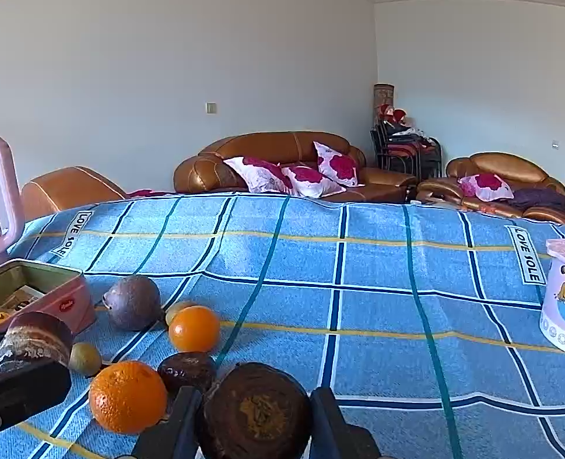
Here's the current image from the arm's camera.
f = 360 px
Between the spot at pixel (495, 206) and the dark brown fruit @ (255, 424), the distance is 3.13 metres.
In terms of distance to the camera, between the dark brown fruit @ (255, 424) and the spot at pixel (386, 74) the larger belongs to the spot at pixel (386, 74).
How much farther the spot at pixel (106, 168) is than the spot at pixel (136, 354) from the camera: 2.04 metres.
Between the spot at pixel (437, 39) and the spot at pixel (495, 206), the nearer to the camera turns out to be the spot at pixel (495, 206).
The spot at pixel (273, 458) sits 0.09 metres from the camera.
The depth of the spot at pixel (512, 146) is 3.33 metres.
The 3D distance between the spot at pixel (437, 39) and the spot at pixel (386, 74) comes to 0.86 metres.
